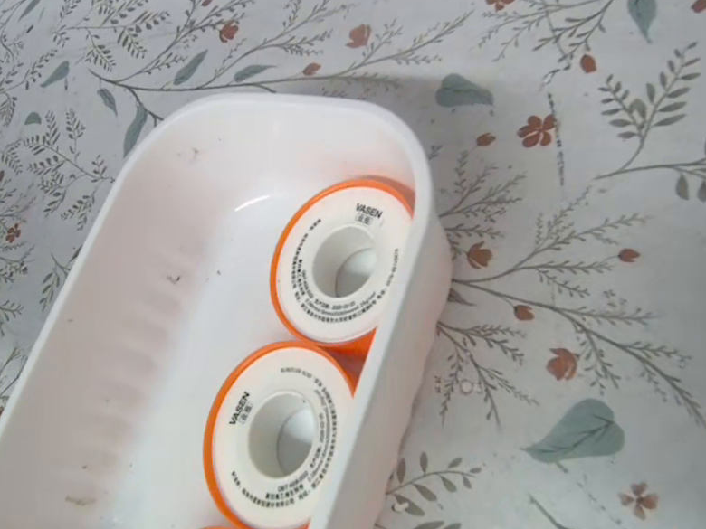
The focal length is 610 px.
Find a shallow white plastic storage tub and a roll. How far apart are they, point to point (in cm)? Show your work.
Shallow white plastic storage tub: pixel (85, 493), depth ≈ 29.4 cm
Roll: pixel (338, 251), depth ≈ 27.5 cm
Difference in the image plane ≈ 16.4 cm
Depth difference = 29.4 − 27.5 = 1.9 cm
Distance = √(difference in the image plane² + depth difference²) = √(16.4² + 1.9²) = 16.5 cm
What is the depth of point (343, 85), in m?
0.343
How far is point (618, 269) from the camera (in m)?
0.237
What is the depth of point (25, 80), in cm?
51.4
